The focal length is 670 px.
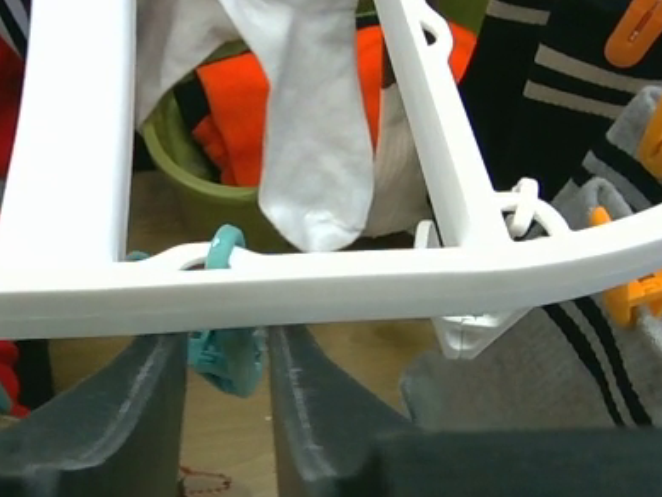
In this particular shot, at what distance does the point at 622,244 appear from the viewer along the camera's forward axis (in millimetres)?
142

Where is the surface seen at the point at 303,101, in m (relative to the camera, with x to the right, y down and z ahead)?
(-0.018, -0.093, 0.423)

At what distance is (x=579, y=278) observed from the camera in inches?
5.56

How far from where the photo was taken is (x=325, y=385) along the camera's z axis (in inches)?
3.86

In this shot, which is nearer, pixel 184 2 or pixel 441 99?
pixel 441 99

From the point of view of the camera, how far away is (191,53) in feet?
1.406

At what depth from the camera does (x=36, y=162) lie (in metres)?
0.172

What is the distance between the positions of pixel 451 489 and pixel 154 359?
0.083 m

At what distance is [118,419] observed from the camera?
0.275ft

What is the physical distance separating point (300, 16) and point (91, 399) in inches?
13.44

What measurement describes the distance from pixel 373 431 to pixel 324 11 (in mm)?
354

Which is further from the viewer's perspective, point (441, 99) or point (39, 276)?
point (441, 99)

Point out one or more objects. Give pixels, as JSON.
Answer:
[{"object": "hanger", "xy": [79, 75]}]

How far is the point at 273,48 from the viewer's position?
0.387 meters

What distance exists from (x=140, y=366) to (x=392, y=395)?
472mm

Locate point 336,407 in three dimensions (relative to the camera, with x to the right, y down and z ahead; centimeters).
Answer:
(0.0, 2.1, 9.0)

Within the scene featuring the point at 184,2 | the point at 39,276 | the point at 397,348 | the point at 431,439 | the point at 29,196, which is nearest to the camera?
the point at 431,439

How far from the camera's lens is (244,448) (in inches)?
20.86
